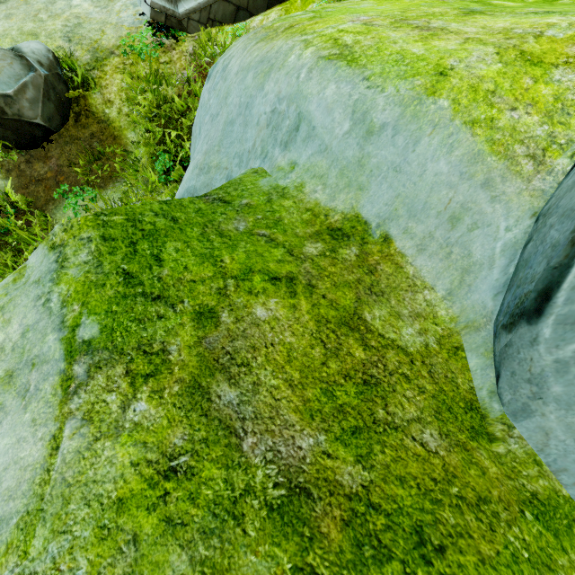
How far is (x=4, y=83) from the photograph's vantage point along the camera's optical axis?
3439 millimetres

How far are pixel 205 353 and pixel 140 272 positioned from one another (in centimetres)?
57

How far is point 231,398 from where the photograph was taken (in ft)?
3.63

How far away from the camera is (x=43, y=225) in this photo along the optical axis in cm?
408

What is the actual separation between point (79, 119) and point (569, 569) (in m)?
6.26

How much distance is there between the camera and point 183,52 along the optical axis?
4605 millimetres

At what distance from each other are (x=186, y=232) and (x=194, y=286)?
15.0 inches

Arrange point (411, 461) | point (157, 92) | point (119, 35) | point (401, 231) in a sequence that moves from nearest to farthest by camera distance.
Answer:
point (411, 461) < point (401, 231) < point (157, 92) < point (119, 35)

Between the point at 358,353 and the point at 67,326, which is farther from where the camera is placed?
the point at 67,326

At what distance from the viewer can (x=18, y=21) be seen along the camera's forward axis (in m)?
4.55

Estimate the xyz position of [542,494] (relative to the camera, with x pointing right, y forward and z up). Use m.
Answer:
(0.86, 0.97, -0.70)

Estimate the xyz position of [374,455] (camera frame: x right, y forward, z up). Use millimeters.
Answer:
(299, 991, -581)

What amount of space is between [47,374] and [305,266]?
4.25 feet

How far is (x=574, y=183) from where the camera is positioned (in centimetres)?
113

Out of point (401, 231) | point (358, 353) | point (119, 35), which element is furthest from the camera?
point (119, 35)

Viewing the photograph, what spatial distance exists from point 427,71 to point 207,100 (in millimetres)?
2081

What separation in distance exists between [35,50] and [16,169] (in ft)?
5.14

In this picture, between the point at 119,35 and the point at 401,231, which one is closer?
the point at 401,231

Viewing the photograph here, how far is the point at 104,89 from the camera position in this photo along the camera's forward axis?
4.39 metres

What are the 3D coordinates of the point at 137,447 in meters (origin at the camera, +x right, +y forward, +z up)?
(-0.55, 1.04, -0.58)

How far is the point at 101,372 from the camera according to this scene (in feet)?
3.96

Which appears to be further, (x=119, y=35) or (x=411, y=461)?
(x=119, y=35)

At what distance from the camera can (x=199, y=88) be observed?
4469 mm
